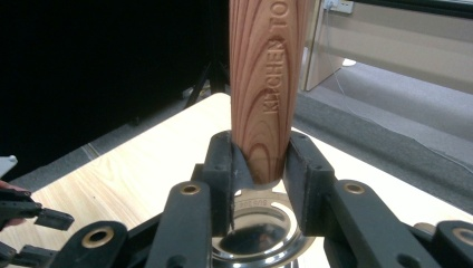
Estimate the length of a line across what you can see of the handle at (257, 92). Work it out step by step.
Actual span ≈ 2.3 cm
Edge pixels: (231, 92), (296, 92)
Span in the image = 296 - 231 = 65 px
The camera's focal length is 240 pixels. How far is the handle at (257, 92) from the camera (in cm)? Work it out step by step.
Distance = focal length · actual span / span in the image = 240 · 2.3 / 65 = 8.5 cm
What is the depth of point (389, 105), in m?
1.711
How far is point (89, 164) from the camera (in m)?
0.483
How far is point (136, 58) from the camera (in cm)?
110.6
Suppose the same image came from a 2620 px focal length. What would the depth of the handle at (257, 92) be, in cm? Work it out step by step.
Distance = focal length · actual span / span in the image = 2620 · 2.3 / 65 = 92.7 cm
